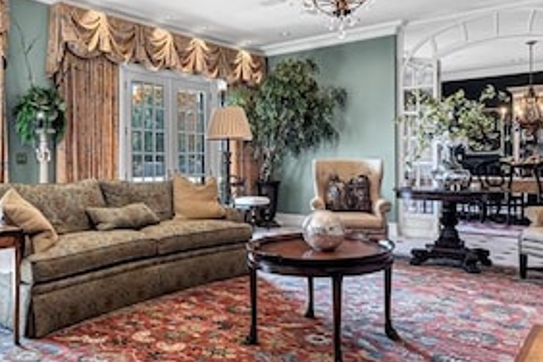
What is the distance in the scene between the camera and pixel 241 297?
12.5 feet

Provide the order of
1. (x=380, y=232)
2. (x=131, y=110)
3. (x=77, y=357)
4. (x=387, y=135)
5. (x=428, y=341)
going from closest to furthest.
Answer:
(x=77, y=357)
(x=428, y=341)
(x=380, y=232)
(x=131, y=110)
(x=387, y=135)

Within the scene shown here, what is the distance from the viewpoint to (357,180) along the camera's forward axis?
223 inches

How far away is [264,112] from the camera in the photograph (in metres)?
7.60

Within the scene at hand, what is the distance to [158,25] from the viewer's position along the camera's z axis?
251 inches

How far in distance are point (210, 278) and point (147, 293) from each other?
72cm

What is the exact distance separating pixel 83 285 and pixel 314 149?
5204 mm

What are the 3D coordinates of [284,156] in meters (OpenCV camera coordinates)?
(0.11, -0.38, 8.08)

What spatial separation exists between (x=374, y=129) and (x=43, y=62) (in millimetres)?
4408

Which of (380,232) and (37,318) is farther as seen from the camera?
(380,232)

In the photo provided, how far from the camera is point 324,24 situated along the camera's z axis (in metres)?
6.92

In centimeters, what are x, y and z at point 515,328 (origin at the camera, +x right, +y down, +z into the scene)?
(138, 86, 350)

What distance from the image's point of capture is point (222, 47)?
24.5ft

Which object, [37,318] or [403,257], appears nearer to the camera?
[37,318]

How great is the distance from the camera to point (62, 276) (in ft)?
9.63

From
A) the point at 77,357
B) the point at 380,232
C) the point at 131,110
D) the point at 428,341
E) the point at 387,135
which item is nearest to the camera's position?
the point at 77,357

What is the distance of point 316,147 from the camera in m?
7.82

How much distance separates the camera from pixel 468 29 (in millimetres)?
7606

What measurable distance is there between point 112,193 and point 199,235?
793 millimetres

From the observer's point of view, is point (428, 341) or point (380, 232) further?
point (380, 232)

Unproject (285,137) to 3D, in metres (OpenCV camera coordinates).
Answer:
(0.13, -0.64, 7.69)

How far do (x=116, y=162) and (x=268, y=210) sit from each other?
2.71 meters

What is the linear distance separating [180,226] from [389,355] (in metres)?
1.88
